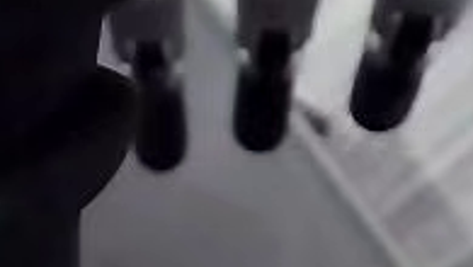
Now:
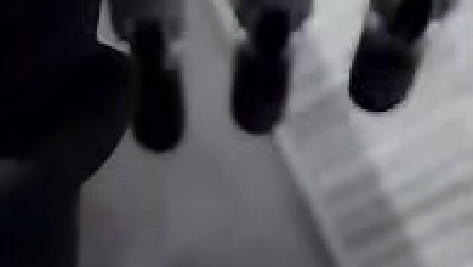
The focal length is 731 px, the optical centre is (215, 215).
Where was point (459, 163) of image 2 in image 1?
out of view
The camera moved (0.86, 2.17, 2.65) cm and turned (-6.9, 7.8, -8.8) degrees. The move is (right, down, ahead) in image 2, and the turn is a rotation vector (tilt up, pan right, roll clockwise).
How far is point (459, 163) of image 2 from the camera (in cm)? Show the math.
Match in image 1: out of view, so can't triangulate
Estimated depth ≈ 57.0 cm
